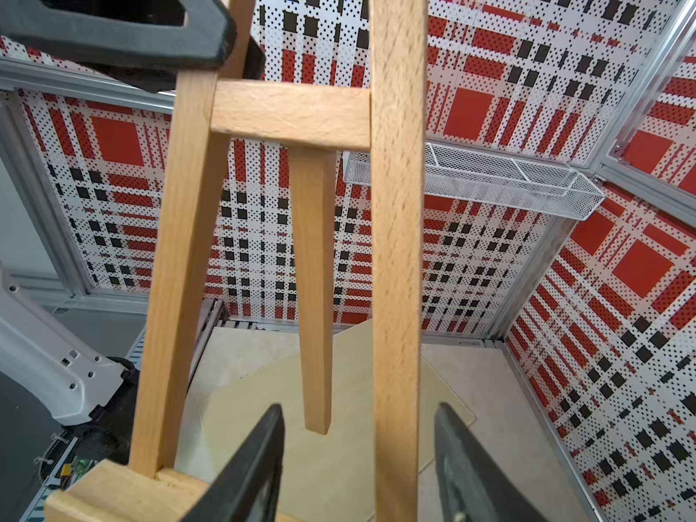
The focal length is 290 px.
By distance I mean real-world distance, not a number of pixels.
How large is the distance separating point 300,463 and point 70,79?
0.653 metres

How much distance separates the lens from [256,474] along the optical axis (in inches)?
2.84

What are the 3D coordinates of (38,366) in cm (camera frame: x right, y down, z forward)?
(-32.9, 10.4, 31.9)

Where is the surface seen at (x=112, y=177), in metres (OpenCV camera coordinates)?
(-0.430, -0.142, 0.540)

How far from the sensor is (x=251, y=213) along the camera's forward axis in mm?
594

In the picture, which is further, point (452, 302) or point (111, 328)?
point (452, 302)

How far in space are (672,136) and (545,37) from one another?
0.823 feet

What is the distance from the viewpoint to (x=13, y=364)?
1.016ft

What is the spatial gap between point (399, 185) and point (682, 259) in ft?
1.955

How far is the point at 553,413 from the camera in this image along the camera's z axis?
2.120 feet

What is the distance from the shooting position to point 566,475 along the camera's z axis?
1.802ft

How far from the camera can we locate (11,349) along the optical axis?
11.92 inches

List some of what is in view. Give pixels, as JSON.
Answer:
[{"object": "back leg", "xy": [313, 294]}]

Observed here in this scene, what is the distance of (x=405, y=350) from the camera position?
0.095 meters

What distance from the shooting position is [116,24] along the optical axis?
4.02 inches

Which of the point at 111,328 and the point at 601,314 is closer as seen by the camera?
the point at 601,314

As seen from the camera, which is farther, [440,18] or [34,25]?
[440,18]

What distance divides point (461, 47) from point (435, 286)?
47.1cm
